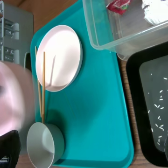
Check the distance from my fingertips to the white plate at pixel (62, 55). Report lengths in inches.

14.2 inches

